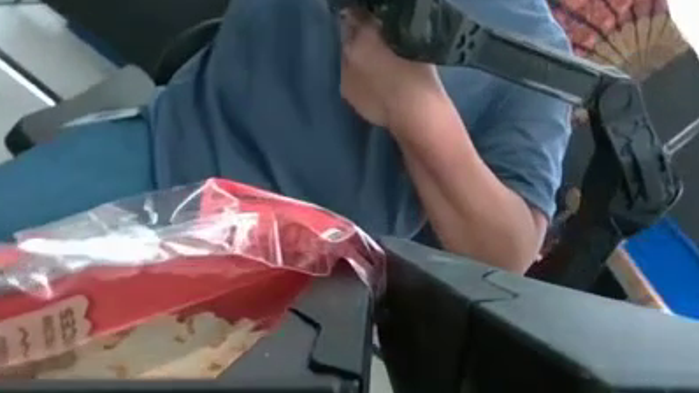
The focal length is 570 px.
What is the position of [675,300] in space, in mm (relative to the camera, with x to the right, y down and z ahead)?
(956, 305, 1739)

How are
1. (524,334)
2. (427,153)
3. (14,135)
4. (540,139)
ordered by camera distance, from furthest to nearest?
(14,135) → (540,139) → (427,153) → (524,334)

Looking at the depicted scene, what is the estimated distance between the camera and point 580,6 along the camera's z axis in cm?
188.2

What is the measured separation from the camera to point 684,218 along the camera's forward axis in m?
2.261

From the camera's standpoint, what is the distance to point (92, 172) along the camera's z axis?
638 millimetres

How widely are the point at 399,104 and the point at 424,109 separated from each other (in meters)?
0.022

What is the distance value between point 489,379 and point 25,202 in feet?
2.004

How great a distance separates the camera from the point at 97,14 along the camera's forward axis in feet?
6.598

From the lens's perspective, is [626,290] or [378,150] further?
[626,290]

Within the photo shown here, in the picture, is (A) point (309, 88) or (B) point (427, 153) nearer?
(B) point (427, 153)

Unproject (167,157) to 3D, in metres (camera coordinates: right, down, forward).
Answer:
(-0.225, -0.049, 0.690)

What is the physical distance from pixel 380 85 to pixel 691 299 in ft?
5.346

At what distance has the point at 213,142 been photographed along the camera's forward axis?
26.33 inches

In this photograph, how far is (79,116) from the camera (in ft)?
2.376

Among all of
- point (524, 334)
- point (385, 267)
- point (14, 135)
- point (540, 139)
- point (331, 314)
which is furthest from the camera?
point (14, 135)

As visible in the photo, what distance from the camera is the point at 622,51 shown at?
1.964 m

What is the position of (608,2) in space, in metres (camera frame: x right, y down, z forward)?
(0.854, -0.643, 1.892)

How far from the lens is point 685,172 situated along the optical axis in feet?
7.205

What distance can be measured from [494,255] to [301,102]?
262mm

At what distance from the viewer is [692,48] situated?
201.7cm

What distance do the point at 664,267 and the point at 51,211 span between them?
1.746 metres

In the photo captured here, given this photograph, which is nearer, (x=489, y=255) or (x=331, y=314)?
(x=331, y=314)

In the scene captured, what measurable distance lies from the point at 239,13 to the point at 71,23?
1.700m
